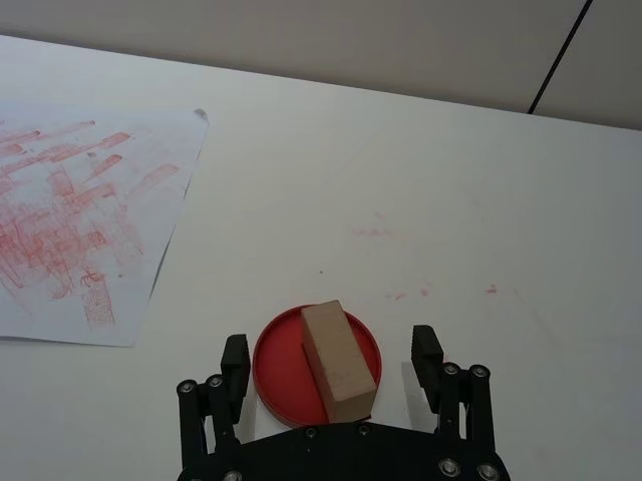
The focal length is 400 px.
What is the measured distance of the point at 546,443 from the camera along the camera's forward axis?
0.194 metres

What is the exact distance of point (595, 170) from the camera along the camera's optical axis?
1.038 ft

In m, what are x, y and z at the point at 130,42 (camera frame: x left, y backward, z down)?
(0.184, -0.381, -0.193)

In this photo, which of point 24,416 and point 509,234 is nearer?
point 24,416

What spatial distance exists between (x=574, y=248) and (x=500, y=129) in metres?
0.121

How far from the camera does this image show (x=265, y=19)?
34.3 cm

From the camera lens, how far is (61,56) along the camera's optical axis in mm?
358

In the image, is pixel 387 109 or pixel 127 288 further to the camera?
pixel 387 109

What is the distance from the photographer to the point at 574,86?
341 mm

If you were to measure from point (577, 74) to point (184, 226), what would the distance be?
0.343 metres

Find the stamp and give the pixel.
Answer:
(338, 362)

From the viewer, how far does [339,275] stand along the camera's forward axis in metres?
0.247

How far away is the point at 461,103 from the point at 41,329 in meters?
0.370

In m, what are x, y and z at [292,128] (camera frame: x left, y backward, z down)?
(0.022, -0.321, -0.091)

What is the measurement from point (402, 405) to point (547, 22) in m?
0.308

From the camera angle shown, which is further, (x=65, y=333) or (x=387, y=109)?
(x=387, y=109)

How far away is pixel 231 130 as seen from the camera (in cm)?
31.4

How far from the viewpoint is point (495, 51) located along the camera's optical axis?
0.330m
